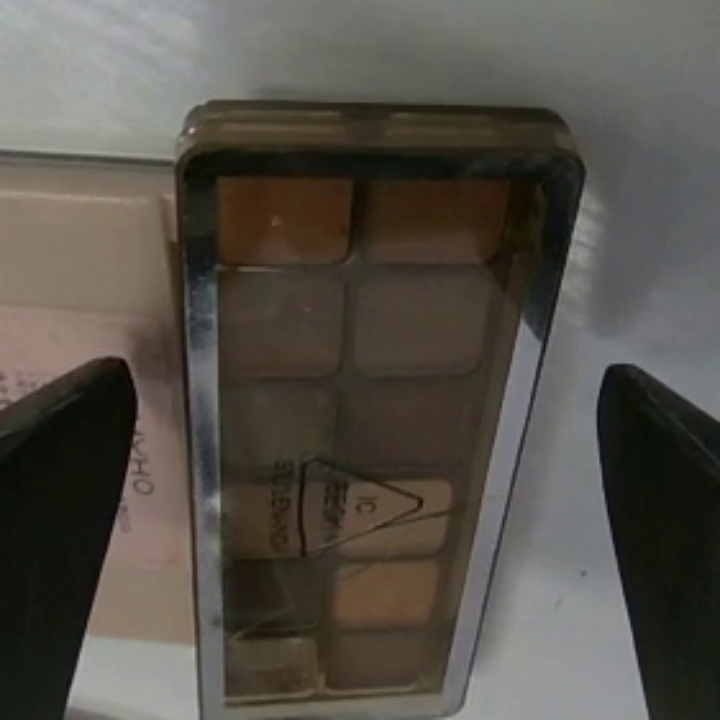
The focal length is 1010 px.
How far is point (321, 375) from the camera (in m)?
0.145
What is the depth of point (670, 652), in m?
0.111
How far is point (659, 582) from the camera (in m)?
0.115
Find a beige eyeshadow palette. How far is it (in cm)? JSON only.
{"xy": [372, 247], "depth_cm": 13.2}
